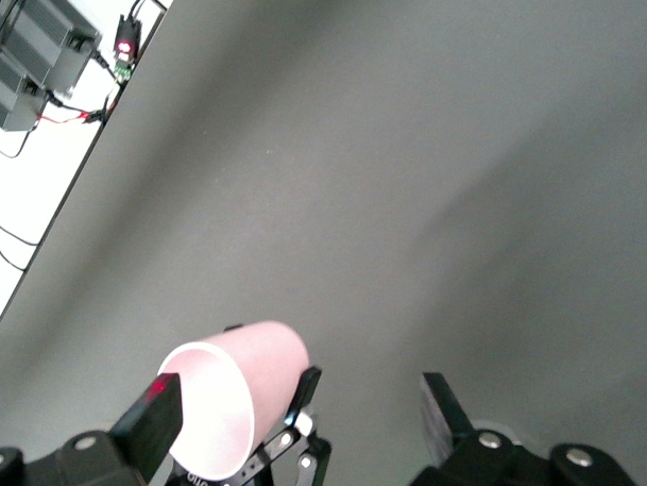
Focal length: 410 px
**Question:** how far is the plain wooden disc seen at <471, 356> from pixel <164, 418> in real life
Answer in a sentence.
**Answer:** I can't see the plain wooden disc here.

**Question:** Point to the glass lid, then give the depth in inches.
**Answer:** This image doesn't seem to have a glass lid in it.

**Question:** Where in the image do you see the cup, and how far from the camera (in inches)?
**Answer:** <243, 389>, 9.6 in

